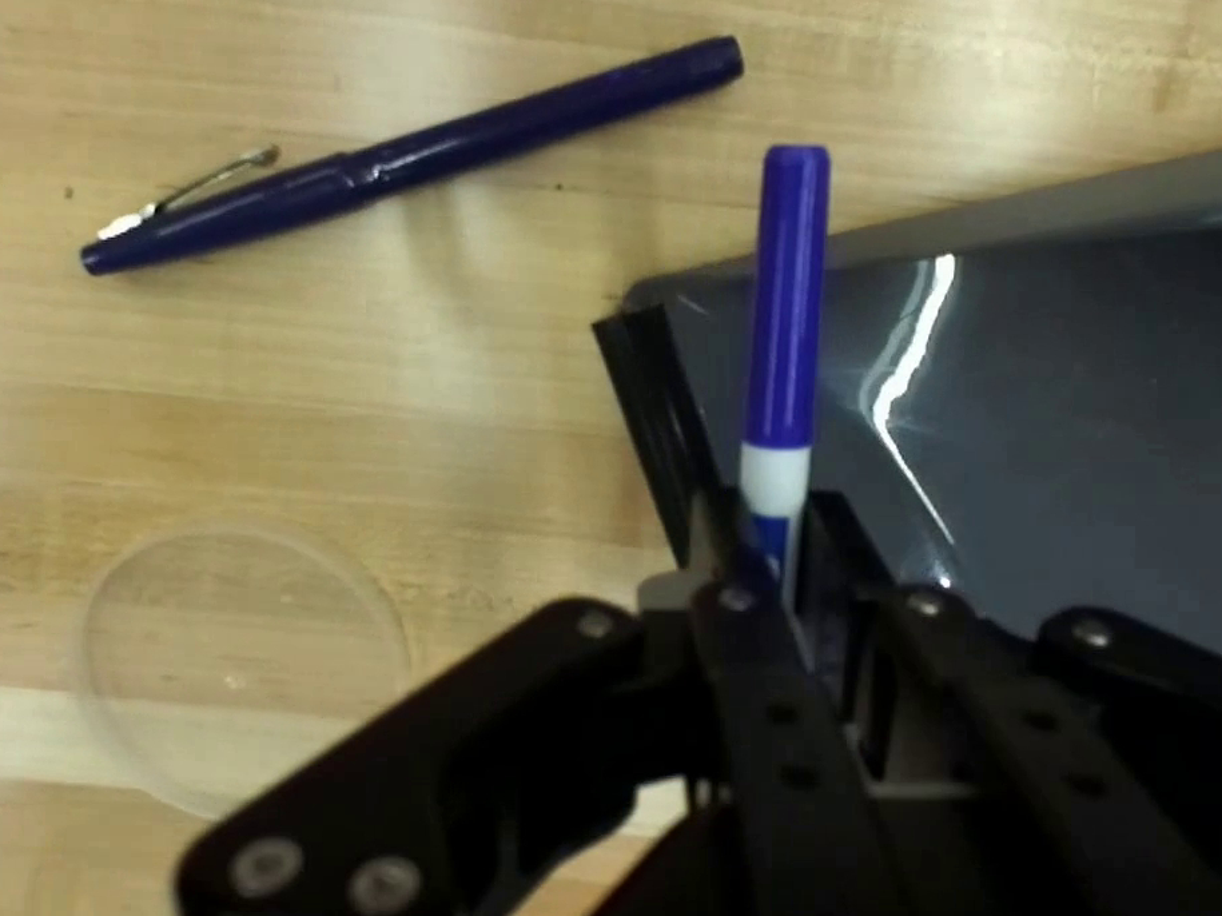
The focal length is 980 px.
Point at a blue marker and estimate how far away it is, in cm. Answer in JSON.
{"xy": [788, 306], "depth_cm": 15.5}
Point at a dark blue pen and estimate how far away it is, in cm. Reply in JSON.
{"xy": [494, 136], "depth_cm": 19.7}
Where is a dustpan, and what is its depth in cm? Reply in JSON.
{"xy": [1082, 398], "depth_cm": 21.3}
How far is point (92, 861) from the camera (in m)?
0.255
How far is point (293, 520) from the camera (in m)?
0.228
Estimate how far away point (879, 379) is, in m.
0.214
